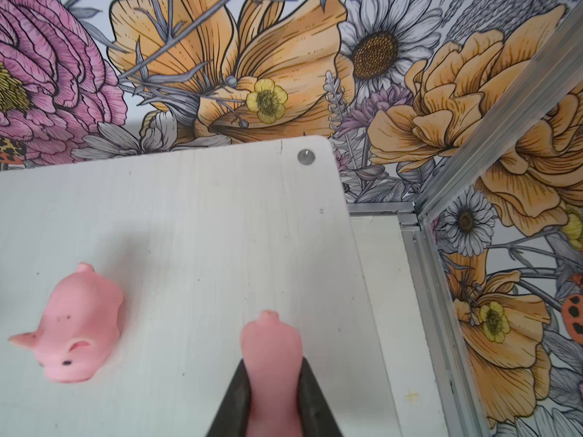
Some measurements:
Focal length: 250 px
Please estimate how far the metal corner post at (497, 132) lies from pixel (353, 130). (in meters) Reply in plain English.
The estimated distance from pixel (353, 130) to the metal corner post at (497, 132) is 0.207m.
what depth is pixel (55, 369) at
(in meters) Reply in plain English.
The estimated depth of pixel (55, 369) from the camera is 0.095m.
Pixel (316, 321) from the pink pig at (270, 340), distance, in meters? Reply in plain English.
Taking depth into account, pixel (316, 321) and the pink pig at (270, 340) are 0.050m apart.
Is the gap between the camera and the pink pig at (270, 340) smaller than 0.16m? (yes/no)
yes
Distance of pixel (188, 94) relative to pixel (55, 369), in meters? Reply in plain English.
Measured point to point, pixel (55, 369) and pixel (188, 94) are 0.334m apart.
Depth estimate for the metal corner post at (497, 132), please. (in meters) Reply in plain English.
The range from the camera to the metal corner post at (497, 132) is 0.396m.
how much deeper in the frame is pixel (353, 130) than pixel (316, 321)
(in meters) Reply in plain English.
How much farther pixel (353, 130) is than pixel (316, 321) from the camera: 0.286m.
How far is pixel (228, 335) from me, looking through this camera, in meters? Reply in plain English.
Pixel (228, 335) is at a depth of 0.122m.
